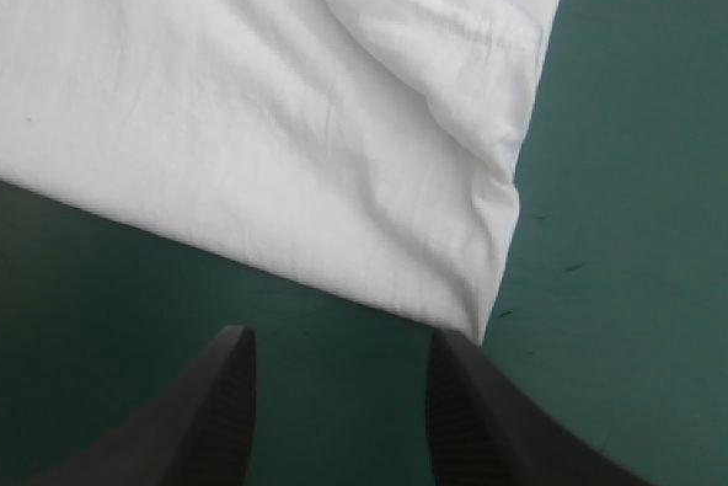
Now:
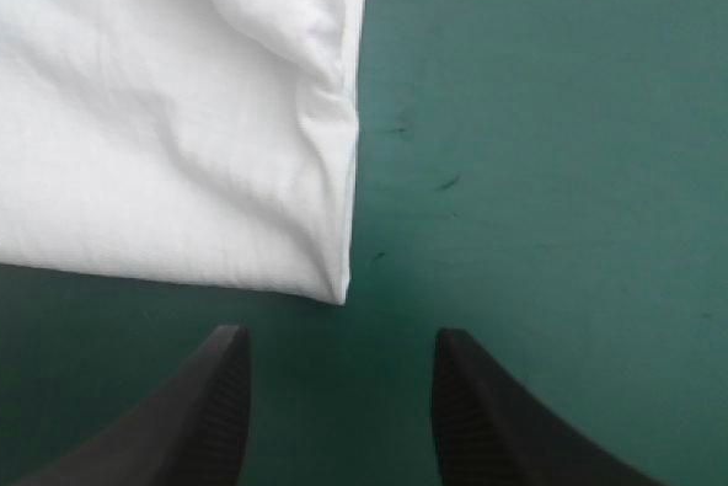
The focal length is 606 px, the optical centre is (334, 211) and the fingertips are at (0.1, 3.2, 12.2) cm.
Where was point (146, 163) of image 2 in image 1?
[346, 205]
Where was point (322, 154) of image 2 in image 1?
[490, 230]
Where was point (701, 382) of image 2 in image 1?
out of view
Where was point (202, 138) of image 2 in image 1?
[393, 196]
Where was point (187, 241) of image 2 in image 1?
[367, 271]
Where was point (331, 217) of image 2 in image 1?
[491, 278]
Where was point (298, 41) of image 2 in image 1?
[489, 145]
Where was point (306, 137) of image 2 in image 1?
[478, 213]
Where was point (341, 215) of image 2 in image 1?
[498, 279]
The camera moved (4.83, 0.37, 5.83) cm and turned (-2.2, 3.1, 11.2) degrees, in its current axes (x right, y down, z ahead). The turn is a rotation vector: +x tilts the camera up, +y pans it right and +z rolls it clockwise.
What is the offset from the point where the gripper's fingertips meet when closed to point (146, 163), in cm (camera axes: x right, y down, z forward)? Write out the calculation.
In image 1: (346, 205)
Lens distortion: small
With the camera's turn undone = (346, 205) rotated by (2.2, -3.1, -11.2) degrees = (310, 183)
Shift in x = 310 − 146 = 164 px
Pixels from centre = 310 − 334 = -24 px
Depth = (focal length × move right − pixels from centre × move ahead) ÷ shift = (606 × 4.83 − (-24) × 5.83) ÷ 164 = (2926.98 − (-139.92)) ÷ 164 = 3066.9 ÷ 164 = 18.7 cm
Right of the camera = (x − centre x) × depth ÷ focal length = (146 − 334) × 18.7 ÷ 606 = -5.8 cm
Down from the camera = (y − centre y) × depth ÷ focal length = (163 − 211) × 18.7 ÷ 606 = -1.5 cm
From the fingertips = (right, down, depth) − fingertips = (-5.8, -1.5, 18.7) − (0.1, 3.2, 12.2) = (-5.9, -4.7, 6.5) cm
Is that point where the fingertips would close? no
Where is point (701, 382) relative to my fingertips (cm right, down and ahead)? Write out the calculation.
In image 1: out of view, so can't triangulate
Estimated depth ≈ 18.8 cm
Right of the camera = (x − centre x) × depth ÷ focal length = (701 − 334) × 18.8 ÷ 606 = 11.4 cm
Down from the camera = (y − centre y) × depth ÷ focal length = (382 − 211) × 18.8 ÷ 606 = 5.3 cm
From the fingertips = (right, down, depth) − fingertips = (11.4, 5.3, 18.8) − (0.1, 3.2, 12.2) = (11.3, 2.1, 6.6) cm
Is that point where the fingertips would close? no
